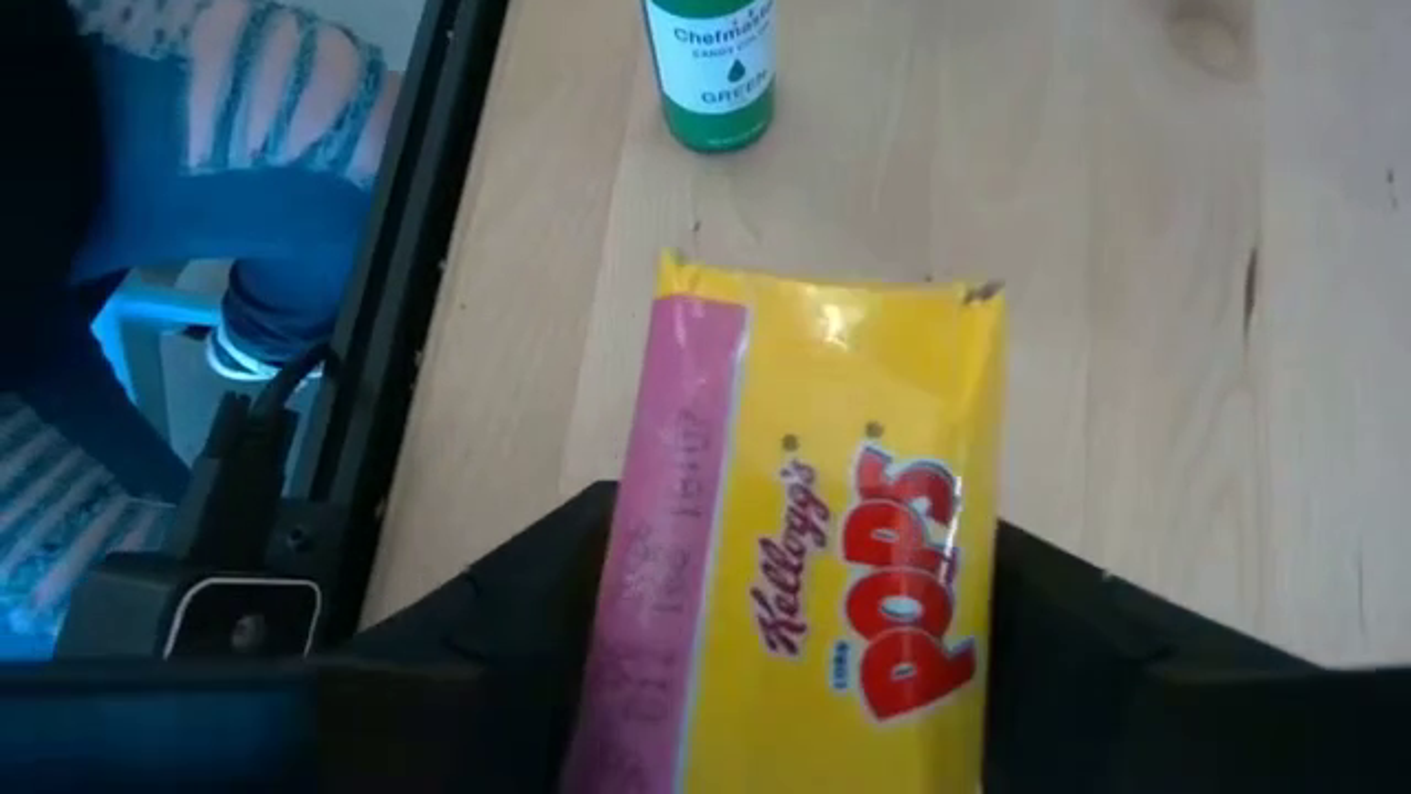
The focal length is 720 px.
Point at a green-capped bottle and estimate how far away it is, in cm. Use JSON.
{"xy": [708, 34], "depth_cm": 17.0}
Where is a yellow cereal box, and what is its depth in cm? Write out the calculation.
Position in the image: (785, 673)
Endpoints: (614, 522), (992, 545)
Size in the image = √((992 - 614)² + (545 - 522)²) = 379 px
Actual size ≈ 3.7 cm
Depth = focal length · actual size / size in the image = 720 · 3.7 / 379 = 7.0 cm
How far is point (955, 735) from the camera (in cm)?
6.5
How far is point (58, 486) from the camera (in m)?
0.446
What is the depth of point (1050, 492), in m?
0.189
